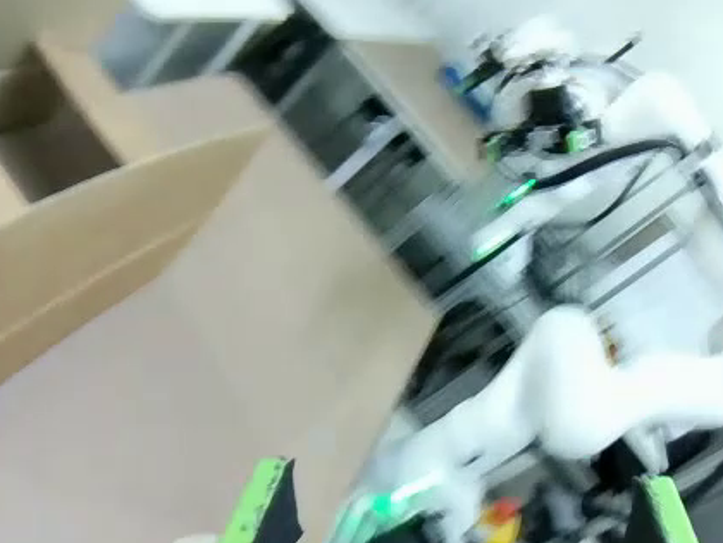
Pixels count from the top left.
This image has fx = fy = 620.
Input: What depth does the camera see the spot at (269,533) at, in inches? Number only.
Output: 4.5
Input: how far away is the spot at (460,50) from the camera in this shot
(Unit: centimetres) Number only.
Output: 312.2
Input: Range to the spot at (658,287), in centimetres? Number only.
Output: 185.7
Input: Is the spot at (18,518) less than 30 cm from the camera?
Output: no
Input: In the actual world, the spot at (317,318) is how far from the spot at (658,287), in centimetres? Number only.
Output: 141.6
